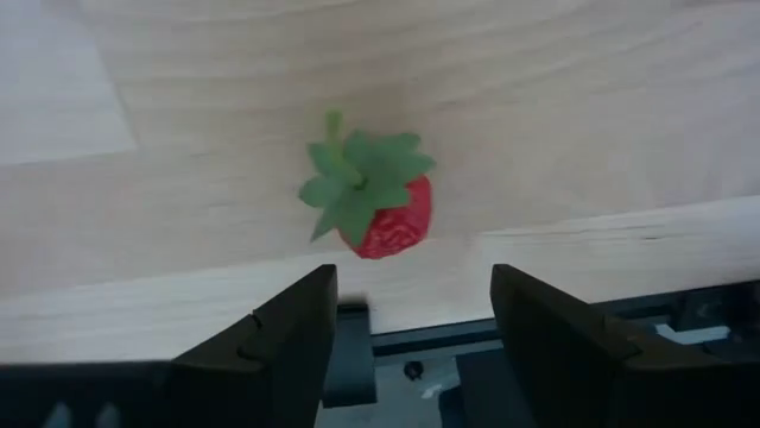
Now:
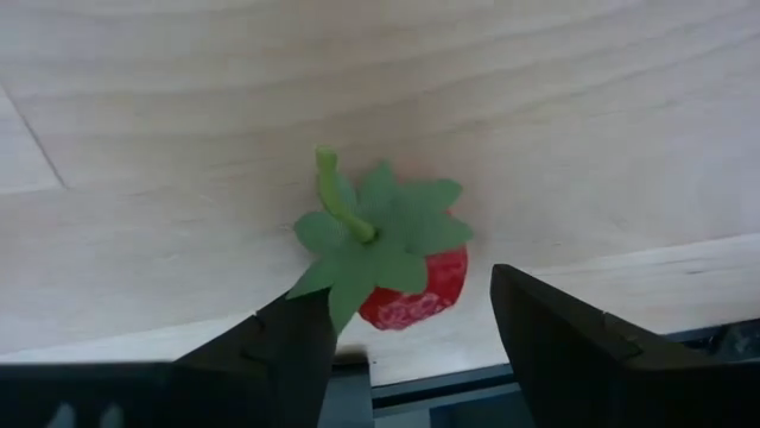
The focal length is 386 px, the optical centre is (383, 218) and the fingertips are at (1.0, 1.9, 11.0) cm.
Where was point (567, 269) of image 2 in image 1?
[533, 230]
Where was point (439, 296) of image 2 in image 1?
[409, 228]
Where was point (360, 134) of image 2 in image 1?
[362, 110]
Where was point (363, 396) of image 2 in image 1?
[364, 344]
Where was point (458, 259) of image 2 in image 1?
[423, 190]
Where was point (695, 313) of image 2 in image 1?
[652, 278]
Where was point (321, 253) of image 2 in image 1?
[324, 206]
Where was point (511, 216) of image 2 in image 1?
[481, 182]
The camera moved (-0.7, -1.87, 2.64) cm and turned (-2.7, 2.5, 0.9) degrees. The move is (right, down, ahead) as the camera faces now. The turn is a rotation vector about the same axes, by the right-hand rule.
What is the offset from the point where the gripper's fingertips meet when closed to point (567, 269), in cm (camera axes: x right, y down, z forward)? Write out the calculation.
Same point in image 1: (533, 230)
Lens distortion: small
Corrected for the turn = (533, 230) rotated by (2.7, -2.5, -0.9) degrees = (514, 210)
Shift in y = 210 - 269 = -59 px
Pixels from centre = 210 - 218 = -8 px
Depth = (focal length × move down - pixels from centre × move ahead) / shift = (386 × (-1.87) - (-8) × 2.64) / (-59) = (-721.82 - (-21.12)) / (-59) = -700.7 / (-59) = 11.9 cm
Right of the camera = (x - centre x) × depth / focal length = (567 - 383) × 11.9 / 386 = 5.7 cm
Down from the camera = (y - centre y) × depth / focal length = (269 - 218) × 11.9 / 386 = 1.6 cm
Offset = (right, down, depth) - fingertips = (5.7, 1.6, 11.9) - (1.0, 1.9, 11.0) = (4.7, -0.3, 0.9) cm
Would closing now pinch that exact spot? maybe
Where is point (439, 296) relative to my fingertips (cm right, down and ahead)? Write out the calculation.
Same point in image 1: (409, 228)
Lens distortion: small
Corrected for the turn = (409, 228) rotated by (2.7, -2.5, -0.9) degrees = (392, 210)
Shift in y = 210 - 296 = -86 px
Pixels from centre = 210 - 218 = -8 px
Depth = (focal length × move down - pixels from centre × move ahead) / shift = (386 × (-1.87) - (-8) × 2.64) / (-86) = (-721.82 - (-21.12)) / (-86) = -700.7 / (-86) = 8.1 cm
Right of the camera = (x - centre x) × depth / focal length = (439 - 383) × 8.1 / 386 = 1.2 cm
Down from the camera = (y - centre y) × depth / focal length = (296 - 218) × 8.1 / 386 = 1.6 cm
Offset = (right, down, depth) - fingertips = (1.2, 1.6, 8.1) - (1.0, 1.9, 11.0) = (0.2, -0.3, -2.9) cm
Would closing now pinch that exact spot? maybe
